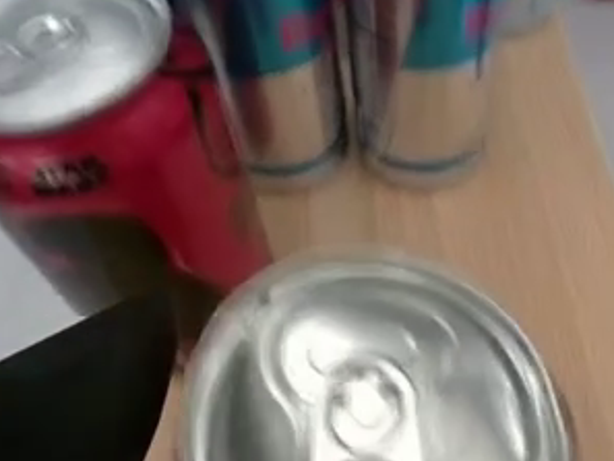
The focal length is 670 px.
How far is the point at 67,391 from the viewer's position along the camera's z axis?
7.8 cm

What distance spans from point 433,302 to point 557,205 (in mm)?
160

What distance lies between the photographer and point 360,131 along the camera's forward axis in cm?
25.4

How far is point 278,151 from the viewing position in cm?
25.0

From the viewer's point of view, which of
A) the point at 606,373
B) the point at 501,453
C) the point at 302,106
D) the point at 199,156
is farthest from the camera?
the point at 302,106

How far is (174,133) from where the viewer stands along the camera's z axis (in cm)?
15.0

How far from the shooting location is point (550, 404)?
0.336 ft

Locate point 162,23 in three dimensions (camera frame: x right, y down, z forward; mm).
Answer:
(-32, -46, 148)

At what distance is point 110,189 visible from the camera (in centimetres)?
14.7

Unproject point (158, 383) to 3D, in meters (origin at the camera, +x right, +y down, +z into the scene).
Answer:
(-0.022, 0.023, 0.102)

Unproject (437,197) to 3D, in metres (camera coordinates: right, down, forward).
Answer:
(0.051, -0.013, 0.260)

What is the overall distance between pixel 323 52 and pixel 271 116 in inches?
1.14

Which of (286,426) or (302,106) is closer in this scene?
(286,426)

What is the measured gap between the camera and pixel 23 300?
431 millimetres

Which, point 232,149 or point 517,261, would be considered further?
point 517,261

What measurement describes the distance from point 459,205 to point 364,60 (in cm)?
7.2

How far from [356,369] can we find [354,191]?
163mm

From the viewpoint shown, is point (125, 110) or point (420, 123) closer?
point (125, 110)

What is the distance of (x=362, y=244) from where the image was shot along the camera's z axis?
0.25 meters

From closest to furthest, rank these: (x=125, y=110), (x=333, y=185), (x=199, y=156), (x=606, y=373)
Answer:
1. (x=125, y=110)
2. (x=199, y=156)
3. (x=606, y=373)
4. (x=333, y=185)

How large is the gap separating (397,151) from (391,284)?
0.14m

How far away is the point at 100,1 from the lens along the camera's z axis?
0.15 m

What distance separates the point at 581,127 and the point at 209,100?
17.7cm
